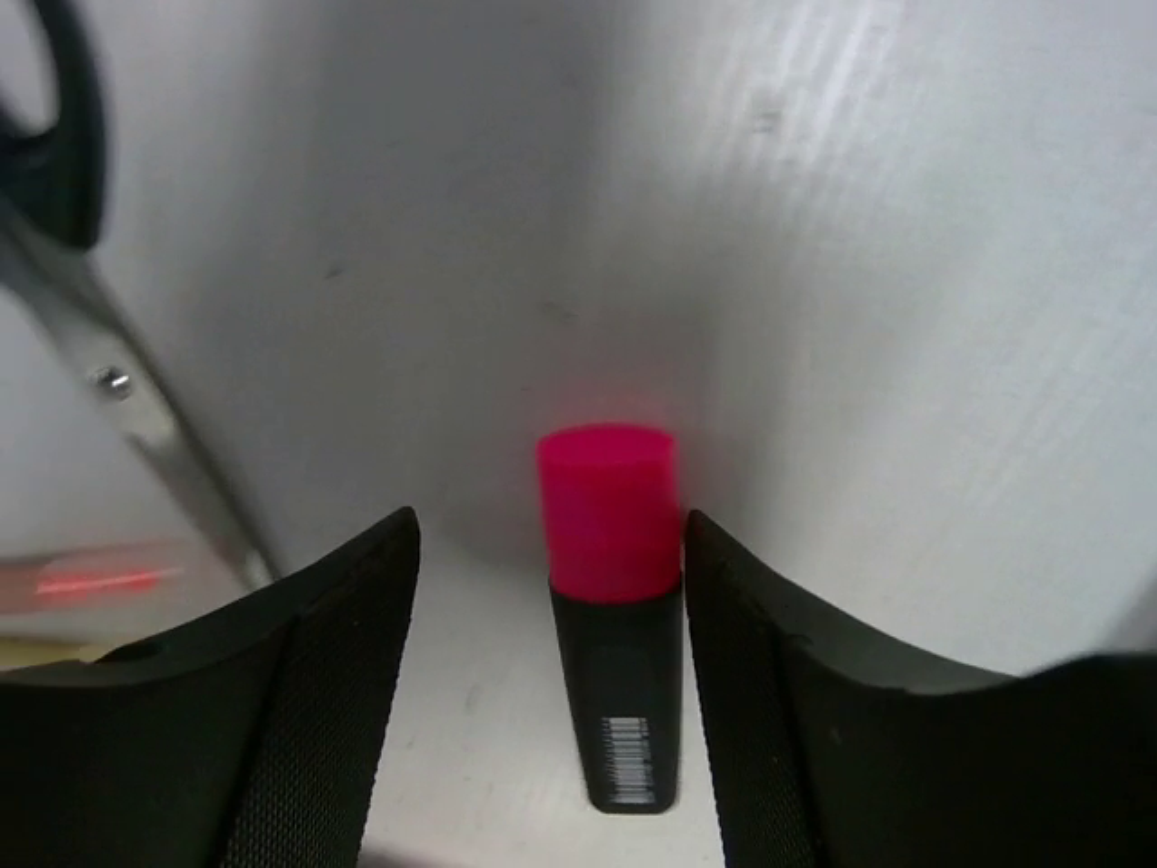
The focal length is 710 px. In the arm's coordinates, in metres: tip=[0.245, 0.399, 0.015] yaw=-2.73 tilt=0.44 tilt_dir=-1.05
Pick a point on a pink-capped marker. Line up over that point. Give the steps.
Pink-capped marker: at (608, 483)
Where the gripper would land: (549, 523)
Offset right in the image ≈ 0.012 m
Offset up in the image ≈ 0.020 m
Image right, in the arm's axes = (cos(yaw), sin(yaw)) = (cos(-2.73), sin(-2.73)) = (-0.916, -0.400)
Image up, in the arm's axes = (-sin(yaw), cos(yaw)) = (0.400, -0.916)
Move = offset right × image right + offset up × image up = 0.012 × (-0.916, -0.400) + 0.020 × (0.400, -0.916) = (-0.003, -0.023) m
New position = tip + move = (0.245, 0.399) + (-0.003, -0.023) = (0.242, 0.376) m
Length of the move = √((-0.003)² + (-0.023)²) = 0.023 m
Already lined up (within 0.02 m)? 0.023 ≥ 0.02, so no
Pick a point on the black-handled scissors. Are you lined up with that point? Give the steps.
Black-handled scissors: at (55, 167)
Where the gripper would land: (549, 523)
Offset right in the image ≈ -0.084 m
Offset up in the image ≈ 0.070 m
Image right, in the arm's axes = (cos(yaw), sin(yaw)) = (cos(-2.73), sin(-2.73)) = (-0.916, -0.400)
Image up, in the arm's axes = (-sin(yaw), cos(yaw)) = (0.400, -0.916)
Move = offset right × image right + offset up × image up = -0.084 × (-0.916, -0.400) + 0.070 × (0.400, -0.916) = (0.105, -0.031) m
New position = tip + move = (0.245, 0.399) + (0.105, -0.031) = (0.350, 0.368) m
Length of the move = √(0.105² + (-0.031)²) = 0.109 m
Lined up (within 0.02 m)? 0.109 ≥ 0.02, so no
